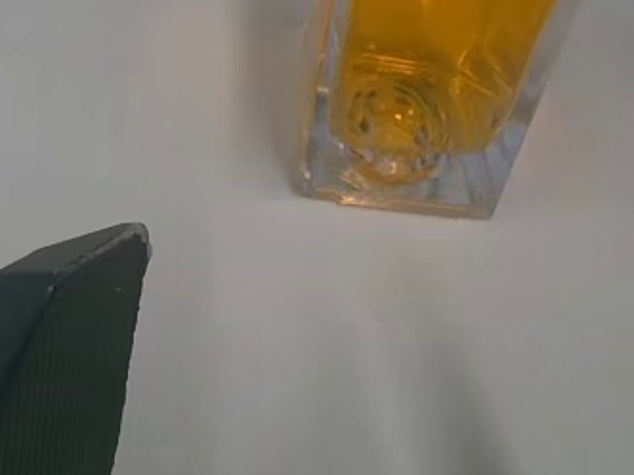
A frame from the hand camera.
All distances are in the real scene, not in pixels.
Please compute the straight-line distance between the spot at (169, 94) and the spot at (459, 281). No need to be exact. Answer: 10 cm
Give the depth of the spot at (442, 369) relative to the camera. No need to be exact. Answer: 16 cm
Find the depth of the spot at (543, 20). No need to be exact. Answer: 16 cm
